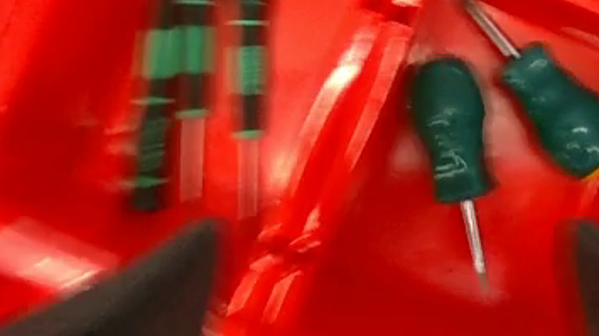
> If the photo were flipped vertically, which side would the stubby green screwdriver located at (446, 95) be on, left or right?
Right
> Using clock directions with 12 straight ahead, is the stubby green screwdriver located at (446, 95) nearer 9 o'clock or 3 o'clock for someone in front of the camera facing it?
9 o'clock
